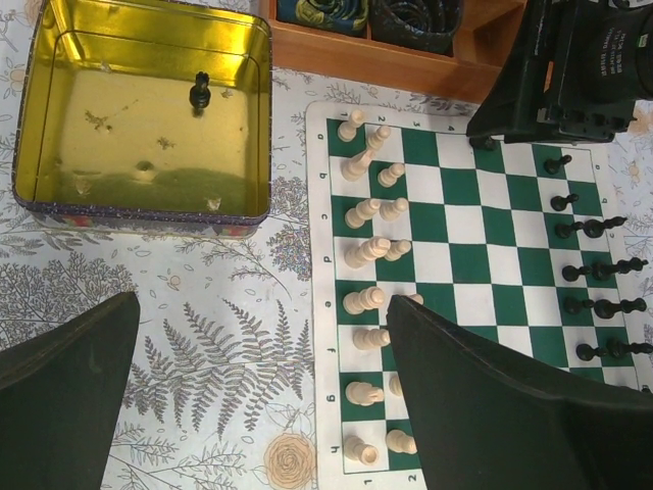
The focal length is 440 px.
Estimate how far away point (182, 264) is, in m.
0.339
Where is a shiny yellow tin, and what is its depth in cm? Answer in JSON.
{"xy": [141, 162], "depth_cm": 34.7}
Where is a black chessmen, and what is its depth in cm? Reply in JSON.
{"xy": [559, 201], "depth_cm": 42.9}
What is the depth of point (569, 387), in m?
0.074
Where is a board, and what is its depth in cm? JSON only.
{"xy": [484, 262], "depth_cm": 39.9}
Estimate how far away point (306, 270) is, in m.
0.361
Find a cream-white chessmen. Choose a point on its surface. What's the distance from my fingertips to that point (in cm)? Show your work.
Where the fingertips would meet: at (265, 305), depth: about 14.9 cm
Cream-white chessmen: at (349, 127), depth: about 38.7 cm
Ahead = object depth - fingertip depth = 38.7 - 14.9 = 23.8 cm
Right of the fingertips: about 7.1 cm
Down from the fingertips: about -12.7 cm
Distance = sqrt(ahead^2 + right^2 + down^2) = sqrt(23.8^2 + 7.1^2 + (-12.7)^2) = 27.9 cm
